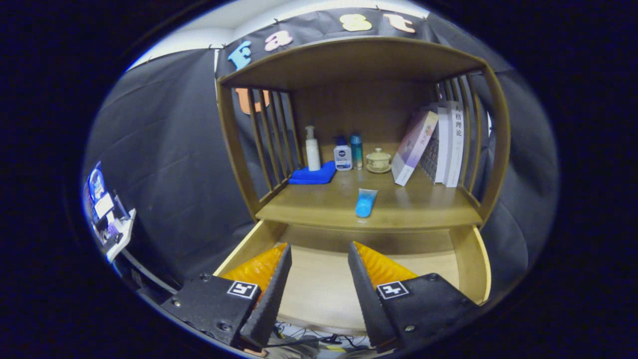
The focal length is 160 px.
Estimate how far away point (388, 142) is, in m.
0.517
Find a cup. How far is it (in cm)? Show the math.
Pixel: (378, 160)
Edges: (366, 160), (391, 160)
Span in pixels = 391 − 366 = 25 px
Real span ≈ 8.0 cm
Depth = focal length × real span / span in pixels = 160 × 8.0 / 25 = 51.2 cm
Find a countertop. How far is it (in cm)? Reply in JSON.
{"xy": [423, 209], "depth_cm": 29.0}
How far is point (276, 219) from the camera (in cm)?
34.6
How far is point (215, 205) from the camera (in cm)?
94.5
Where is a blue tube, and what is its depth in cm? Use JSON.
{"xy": [365, 202], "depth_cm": 31.0}
